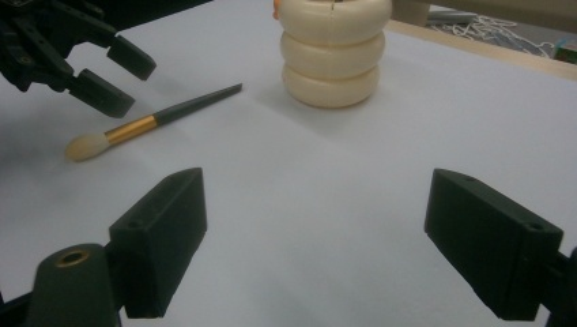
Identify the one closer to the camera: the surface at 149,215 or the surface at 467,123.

surface at 149,215

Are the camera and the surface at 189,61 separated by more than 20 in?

No

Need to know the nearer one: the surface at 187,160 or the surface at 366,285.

surface at 366,285

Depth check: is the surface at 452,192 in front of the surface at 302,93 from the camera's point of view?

Yes

